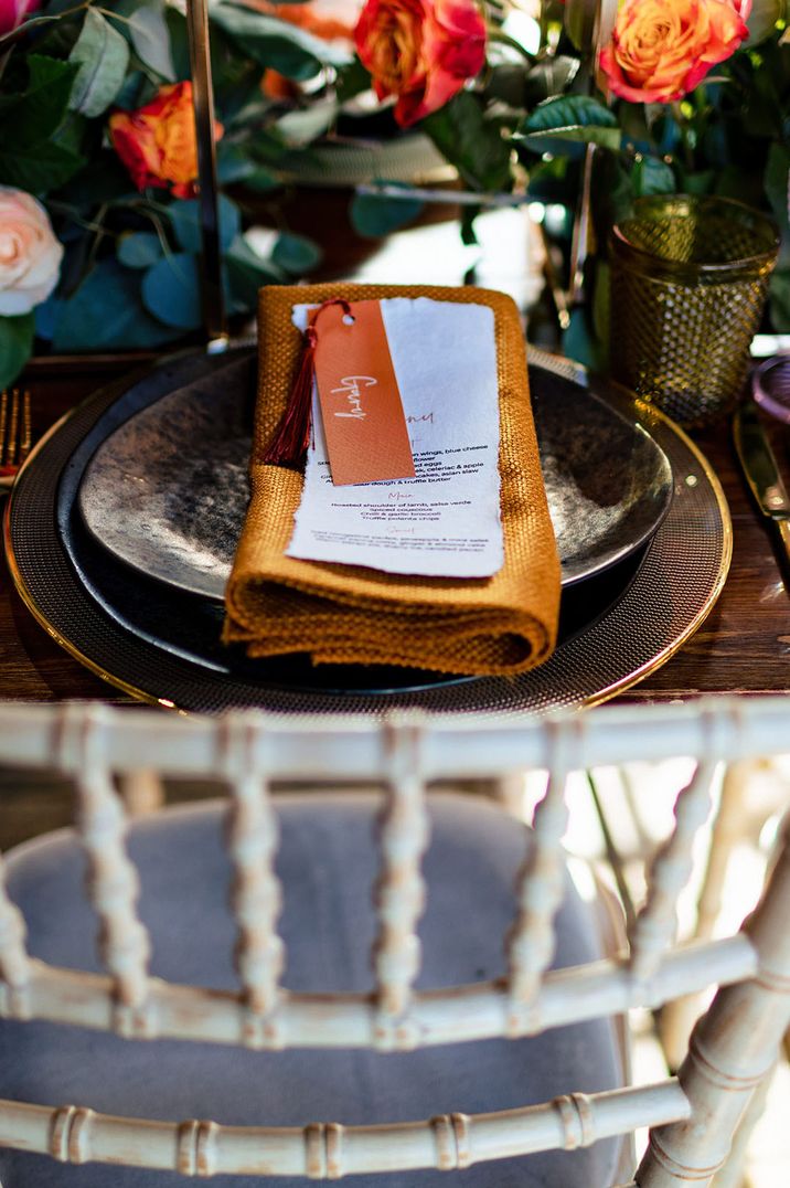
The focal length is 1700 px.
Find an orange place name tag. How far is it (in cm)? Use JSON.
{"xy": [359, 395], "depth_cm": 77.4}
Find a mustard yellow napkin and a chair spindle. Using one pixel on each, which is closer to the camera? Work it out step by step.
Mustard yellow napkin: pixel (370, 594), depth: about 65.7 cm
Chair spindle: pixel (399, 883), depth: about 56.1 cm
Compare the depths: 56.1 < 65.7
Closer: chair spindle
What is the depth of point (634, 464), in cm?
76.5
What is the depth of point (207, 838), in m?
0.843
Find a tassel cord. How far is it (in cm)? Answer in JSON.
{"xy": [300, 401], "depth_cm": 76.8}
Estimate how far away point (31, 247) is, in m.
0.851
